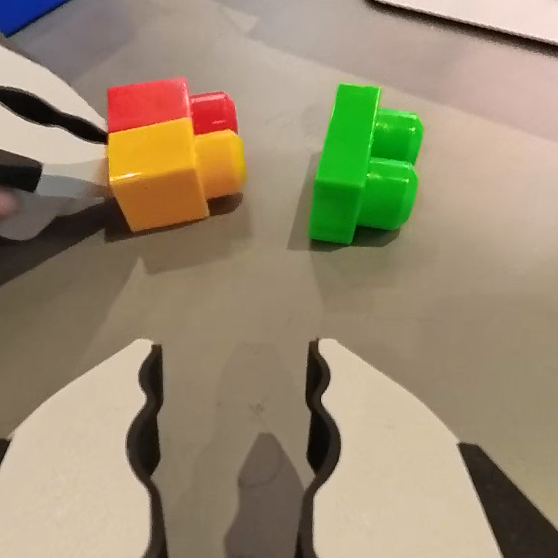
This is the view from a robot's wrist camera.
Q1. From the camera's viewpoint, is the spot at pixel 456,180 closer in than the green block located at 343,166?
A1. No

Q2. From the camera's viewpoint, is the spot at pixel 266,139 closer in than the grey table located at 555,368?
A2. No

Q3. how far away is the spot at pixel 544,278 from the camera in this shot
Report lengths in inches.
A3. Roughly 8.4 in.

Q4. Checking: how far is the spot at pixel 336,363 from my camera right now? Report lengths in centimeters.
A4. About 11.5 cm from the camera.

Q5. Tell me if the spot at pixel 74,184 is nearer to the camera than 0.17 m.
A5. No

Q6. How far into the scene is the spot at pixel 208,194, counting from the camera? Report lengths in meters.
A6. Somewhere near 0.247 m.

